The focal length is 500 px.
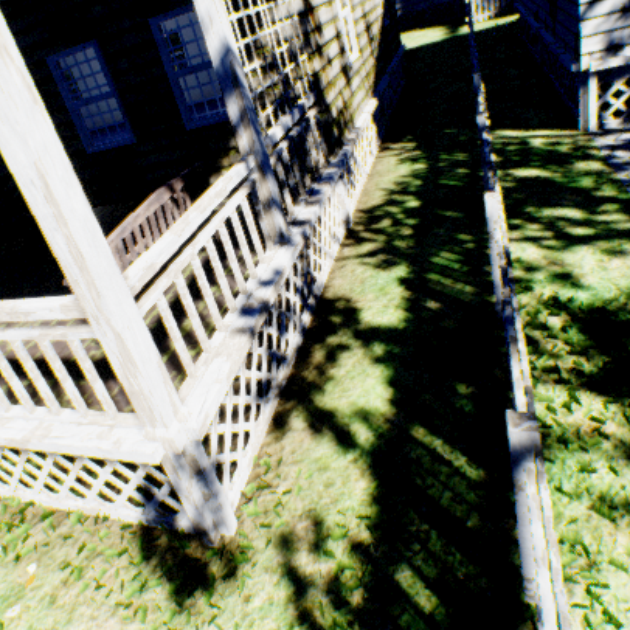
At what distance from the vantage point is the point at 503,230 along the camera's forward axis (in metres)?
3.88

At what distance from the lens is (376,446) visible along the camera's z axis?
4.17m

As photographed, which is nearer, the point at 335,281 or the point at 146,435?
the point at 146,435

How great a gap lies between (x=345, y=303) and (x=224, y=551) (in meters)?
3.04

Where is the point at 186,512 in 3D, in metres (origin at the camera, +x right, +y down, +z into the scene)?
(-0.96, 1.42, 3.71)

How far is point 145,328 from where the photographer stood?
2.82m

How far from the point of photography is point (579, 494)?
358 centimetres

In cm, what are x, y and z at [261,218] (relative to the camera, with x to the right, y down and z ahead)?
(-53, -94, 466)

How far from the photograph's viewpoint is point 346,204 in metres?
7.38

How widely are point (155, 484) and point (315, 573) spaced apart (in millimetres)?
1593

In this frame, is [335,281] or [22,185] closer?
[22,185]

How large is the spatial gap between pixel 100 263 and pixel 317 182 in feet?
13.8

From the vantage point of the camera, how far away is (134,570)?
3674 millimetres

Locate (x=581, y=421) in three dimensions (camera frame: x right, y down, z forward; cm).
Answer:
(186, 72, 401)

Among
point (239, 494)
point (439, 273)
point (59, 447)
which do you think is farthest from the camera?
point (439, 273)

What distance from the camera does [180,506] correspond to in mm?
3723

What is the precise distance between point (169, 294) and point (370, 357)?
81.8 inches

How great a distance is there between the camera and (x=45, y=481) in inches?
176

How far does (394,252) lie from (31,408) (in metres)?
4.66

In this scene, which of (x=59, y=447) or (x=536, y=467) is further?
(x=59, y=447)

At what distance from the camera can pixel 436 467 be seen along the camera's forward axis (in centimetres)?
391

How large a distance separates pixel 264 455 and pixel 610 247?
422 cm

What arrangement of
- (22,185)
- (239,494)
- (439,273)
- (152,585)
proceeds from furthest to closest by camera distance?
(439,273)
(239,494)
(152,585)
(22,185)
